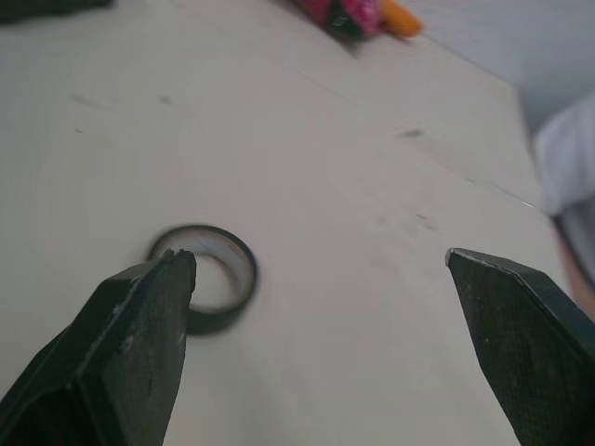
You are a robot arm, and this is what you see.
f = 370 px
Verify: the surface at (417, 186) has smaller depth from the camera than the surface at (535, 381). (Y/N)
N
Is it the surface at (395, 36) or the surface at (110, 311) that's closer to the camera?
The surface at (110, 311)
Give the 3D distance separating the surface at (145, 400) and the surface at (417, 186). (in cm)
27.9 centimeters
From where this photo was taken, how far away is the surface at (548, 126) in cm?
52.0 centimeters
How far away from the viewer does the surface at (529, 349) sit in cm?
6.6 centimeters
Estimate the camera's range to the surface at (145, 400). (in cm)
6.4 centimeters
